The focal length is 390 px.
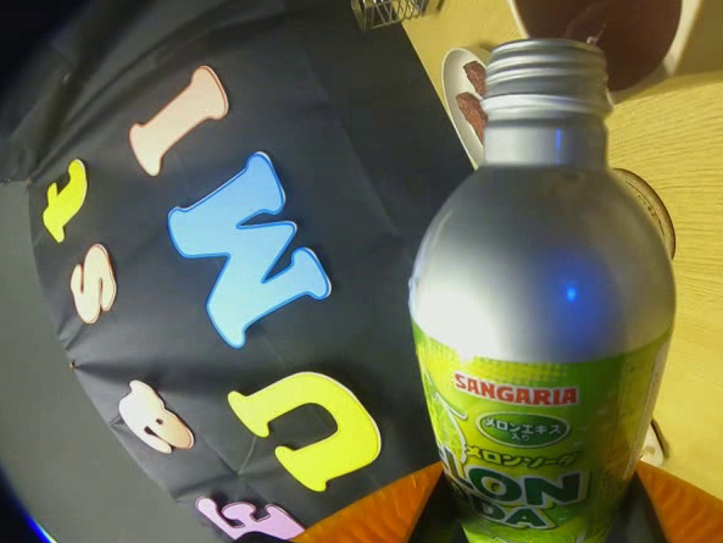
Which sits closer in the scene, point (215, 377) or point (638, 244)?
point (638, 244)

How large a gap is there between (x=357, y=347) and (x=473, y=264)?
716 millimetres

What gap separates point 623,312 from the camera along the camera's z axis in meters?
0.059

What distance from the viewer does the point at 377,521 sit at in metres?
0.096

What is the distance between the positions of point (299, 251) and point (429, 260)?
704mm

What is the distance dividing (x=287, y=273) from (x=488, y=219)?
0.728m

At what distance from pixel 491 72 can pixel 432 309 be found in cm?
6.1

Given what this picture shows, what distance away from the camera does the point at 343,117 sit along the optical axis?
2.435 feet

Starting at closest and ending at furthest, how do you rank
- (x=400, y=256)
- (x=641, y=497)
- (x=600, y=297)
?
(x=600, y=297) → (x=641, y=497) → (x=400, y=256)

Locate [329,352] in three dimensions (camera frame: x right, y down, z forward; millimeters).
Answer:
(-71, 177, 774)

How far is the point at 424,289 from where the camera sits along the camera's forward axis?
0.081m

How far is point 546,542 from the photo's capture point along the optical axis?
0.087 meters

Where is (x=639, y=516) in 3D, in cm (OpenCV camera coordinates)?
(7.4, 8.8, 7.4)

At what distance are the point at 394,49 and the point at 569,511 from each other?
882mm

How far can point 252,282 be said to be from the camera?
0.791m

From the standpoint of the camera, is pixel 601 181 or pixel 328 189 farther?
pixel 328 189

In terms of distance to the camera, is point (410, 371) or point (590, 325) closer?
point (590, 325)

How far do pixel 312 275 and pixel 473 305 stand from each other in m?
0.709

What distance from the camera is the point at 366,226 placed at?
74.8cm

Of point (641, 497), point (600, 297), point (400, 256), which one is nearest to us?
point (600, 297)

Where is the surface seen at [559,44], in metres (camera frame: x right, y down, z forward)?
(0.033, -0.056, 0.062)

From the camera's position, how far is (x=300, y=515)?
0.819 metres

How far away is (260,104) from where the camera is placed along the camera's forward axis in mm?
767
